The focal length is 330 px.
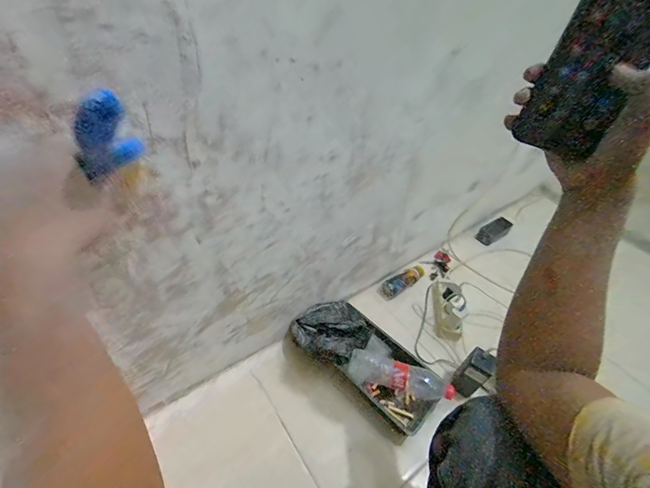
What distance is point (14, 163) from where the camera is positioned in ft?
1.014

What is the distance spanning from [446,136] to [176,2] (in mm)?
799

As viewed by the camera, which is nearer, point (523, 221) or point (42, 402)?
point (42, 402)

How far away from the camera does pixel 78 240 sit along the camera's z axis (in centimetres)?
38.4

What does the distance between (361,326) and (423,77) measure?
24.91 inches

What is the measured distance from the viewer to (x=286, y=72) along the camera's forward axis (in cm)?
41.5

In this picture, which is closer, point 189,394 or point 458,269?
point 189,394

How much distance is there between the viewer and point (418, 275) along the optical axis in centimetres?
101.6

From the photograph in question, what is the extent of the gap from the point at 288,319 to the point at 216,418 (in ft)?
0.905

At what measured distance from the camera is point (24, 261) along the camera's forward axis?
36.0cm

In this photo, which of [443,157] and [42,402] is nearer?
[42,402]

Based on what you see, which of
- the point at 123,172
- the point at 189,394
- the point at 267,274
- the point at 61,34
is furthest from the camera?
the point at 189,394

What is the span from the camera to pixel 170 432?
698 mm

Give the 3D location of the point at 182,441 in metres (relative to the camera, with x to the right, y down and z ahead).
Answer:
(-0.307, 0.423, 0.692)

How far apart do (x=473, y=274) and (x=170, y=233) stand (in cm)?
97.4

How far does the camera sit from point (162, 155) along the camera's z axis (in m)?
0.386

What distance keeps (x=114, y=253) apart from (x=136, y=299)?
104 millimetres

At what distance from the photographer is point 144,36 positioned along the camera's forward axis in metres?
0.308

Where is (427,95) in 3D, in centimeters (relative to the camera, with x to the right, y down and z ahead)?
(26.5, -38.2, 84.8)

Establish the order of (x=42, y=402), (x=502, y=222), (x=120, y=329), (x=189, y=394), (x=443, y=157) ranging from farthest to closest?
(x=502, y=222) → (x=443, y=157) → (x=189, y=394) → (x=120, y=329) → (x=42, y=402)

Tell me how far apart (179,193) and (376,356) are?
56.9 cm

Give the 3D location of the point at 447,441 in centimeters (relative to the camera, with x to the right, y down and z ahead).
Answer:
(15.2, 24.6, 40.8)

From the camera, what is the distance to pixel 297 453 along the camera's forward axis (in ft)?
2.261
